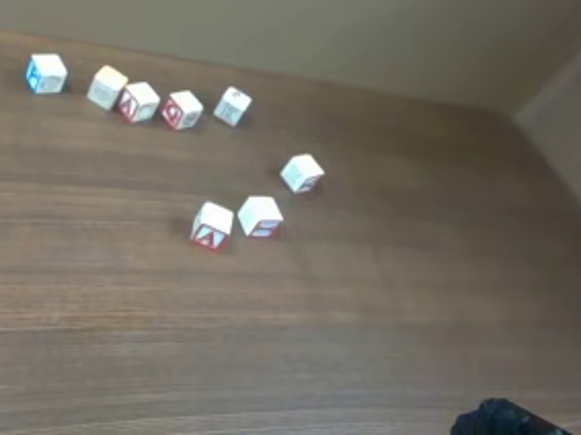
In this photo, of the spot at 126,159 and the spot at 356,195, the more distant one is the spot at 356,195.
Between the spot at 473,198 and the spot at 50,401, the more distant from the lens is the spot at 473,198.
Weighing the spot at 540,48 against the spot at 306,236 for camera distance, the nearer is the spot at 306,236.
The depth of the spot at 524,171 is 1069 mm.
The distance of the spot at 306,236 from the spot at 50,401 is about 340 mm.
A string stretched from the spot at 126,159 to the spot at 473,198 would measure 494 mm.
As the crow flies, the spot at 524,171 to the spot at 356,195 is 368 mm.
